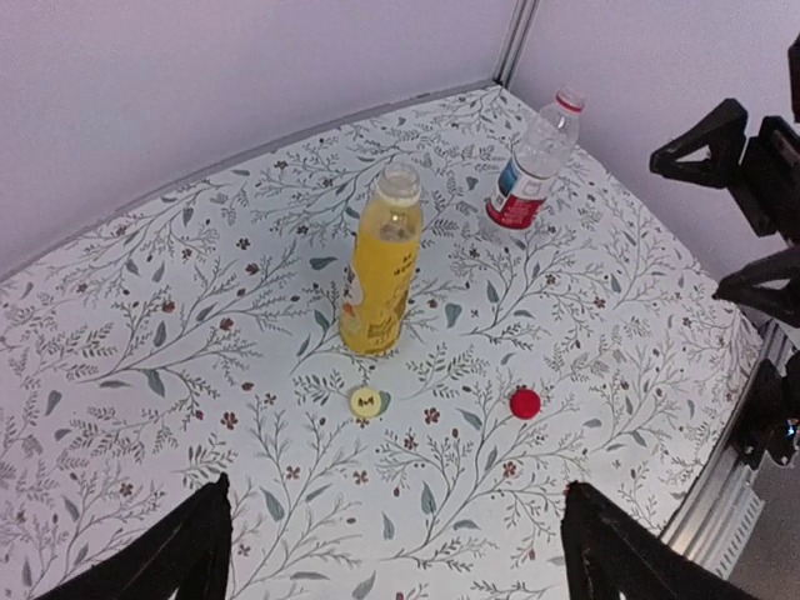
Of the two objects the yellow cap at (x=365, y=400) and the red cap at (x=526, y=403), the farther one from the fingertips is the red cap.
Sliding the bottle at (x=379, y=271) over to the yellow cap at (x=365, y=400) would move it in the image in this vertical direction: down.
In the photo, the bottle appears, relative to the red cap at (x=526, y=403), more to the left.
